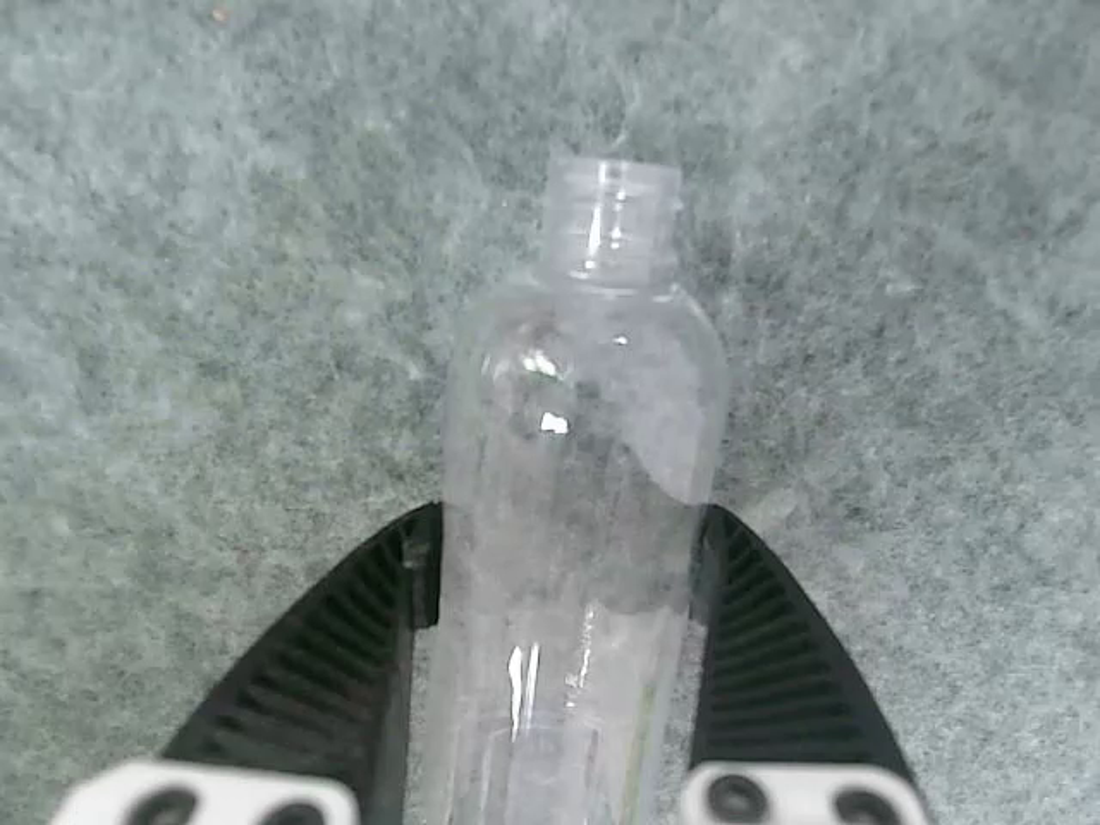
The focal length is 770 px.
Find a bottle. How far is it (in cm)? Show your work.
Pixel: (586, 385)
Endpoints: (444, 487), (701, 504)
Apparent span = √((701 - 444)² + (504 - 487)²) = 258 px
Actual span ≈ 4.5 cm
Depth = focal length × actual span / apparent span = 770 × 4.5 / 258 = 13.4 cm
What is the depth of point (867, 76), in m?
0.125
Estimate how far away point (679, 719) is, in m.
0.149
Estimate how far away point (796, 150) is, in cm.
12.9
